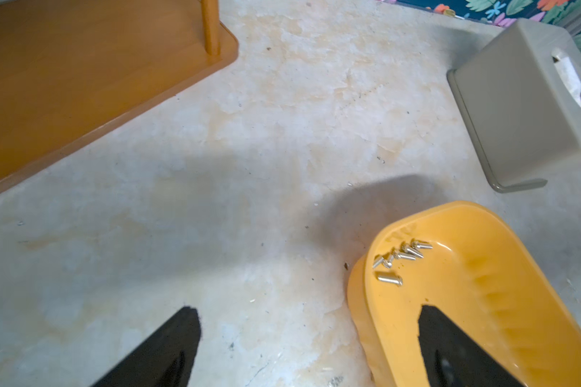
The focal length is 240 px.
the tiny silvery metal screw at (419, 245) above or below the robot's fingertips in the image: above
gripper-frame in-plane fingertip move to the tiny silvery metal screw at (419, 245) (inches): 4.3 right, then 3.3 down
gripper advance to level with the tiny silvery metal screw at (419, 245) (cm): 13.6
